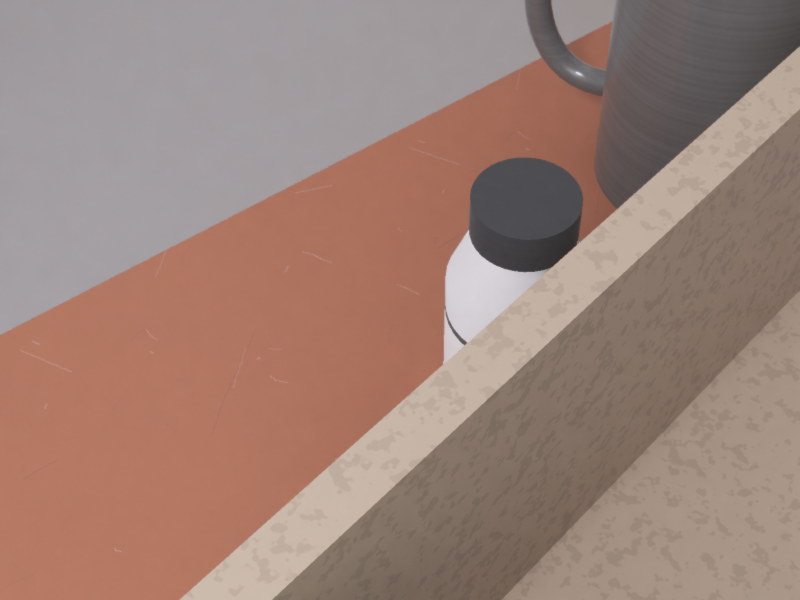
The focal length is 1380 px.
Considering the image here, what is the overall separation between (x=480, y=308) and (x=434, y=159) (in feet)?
0.524

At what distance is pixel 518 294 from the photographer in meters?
0.372

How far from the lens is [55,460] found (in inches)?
17.49

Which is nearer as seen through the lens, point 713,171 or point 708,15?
point 713,171

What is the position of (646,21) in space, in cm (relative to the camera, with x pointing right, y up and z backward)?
(7.9, 8.9, -44.2)

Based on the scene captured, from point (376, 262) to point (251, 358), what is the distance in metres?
0.060

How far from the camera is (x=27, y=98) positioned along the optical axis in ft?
5.063

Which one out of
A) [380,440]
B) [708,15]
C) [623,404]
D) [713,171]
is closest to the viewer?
[380,440]

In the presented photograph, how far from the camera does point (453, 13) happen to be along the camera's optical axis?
5.335 ft

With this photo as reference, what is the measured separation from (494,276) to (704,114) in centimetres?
12.4

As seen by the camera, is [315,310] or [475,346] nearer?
[475,346]

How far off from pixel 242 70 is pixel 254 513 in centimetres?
119.1

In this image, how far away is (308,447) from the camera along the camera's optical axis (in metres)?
0.446

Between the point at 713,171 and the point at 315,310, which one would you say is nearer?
the point at 713,171

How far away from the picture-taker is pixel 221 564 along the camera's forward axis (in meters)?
0.286

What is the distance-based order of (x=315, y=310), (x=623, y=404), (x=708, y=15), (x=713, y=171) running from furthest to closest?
(x=315, y=310) > (x=708, y=15) > (x=623, y=404) > (x=713, y=171)

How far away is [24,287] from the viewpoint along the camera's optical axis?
137.0cm

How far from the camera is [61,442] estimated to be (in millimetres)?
448

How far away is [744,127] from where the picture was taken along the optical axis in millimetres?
365

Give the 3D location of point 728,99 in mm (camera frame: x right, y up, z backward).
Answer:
(107, 65, -447)

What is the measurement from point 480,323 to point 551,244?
0.034m

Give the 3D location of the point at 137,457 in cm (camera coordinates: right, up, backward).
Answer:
(-8.5, -5.1, -44.4)

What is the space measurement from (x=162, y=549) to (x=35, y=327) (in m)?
0.102
